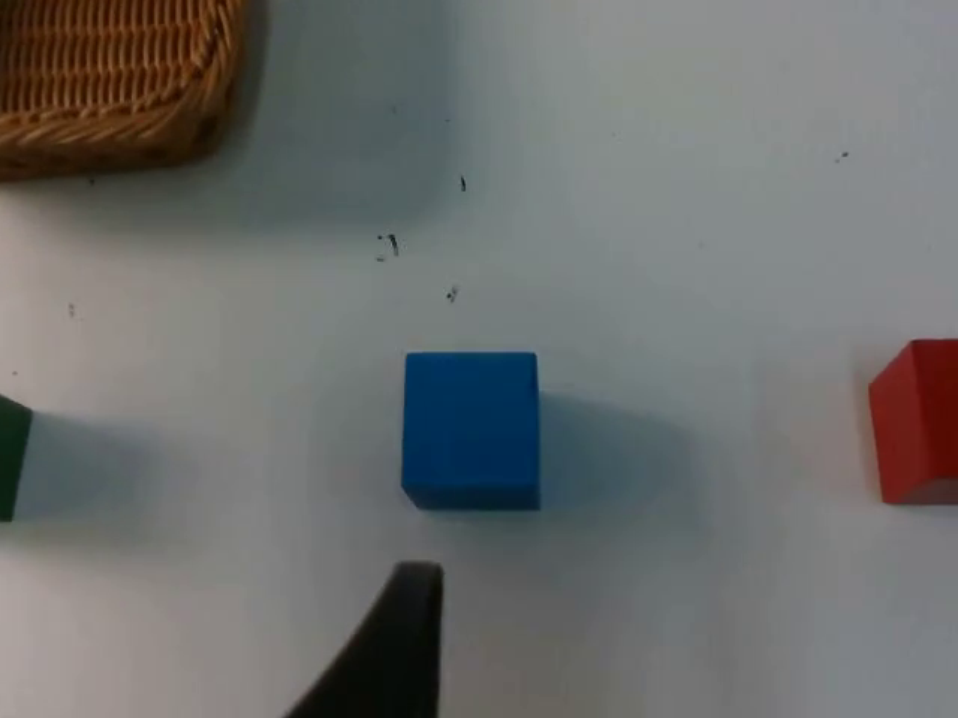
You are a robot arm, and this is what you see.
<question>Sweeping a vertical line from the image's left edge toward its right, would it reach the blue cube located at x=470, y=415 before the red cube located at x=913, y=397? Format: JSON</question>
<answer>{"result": "yes"}</answer>
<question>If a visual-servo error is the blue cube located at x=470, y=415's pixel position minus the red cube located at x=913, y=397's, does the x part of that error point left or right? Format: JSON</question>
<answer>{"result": "left"}</answer>
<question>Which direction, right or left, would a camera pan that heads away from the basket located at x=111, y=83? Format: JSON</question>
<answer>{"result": "right"}</answer>
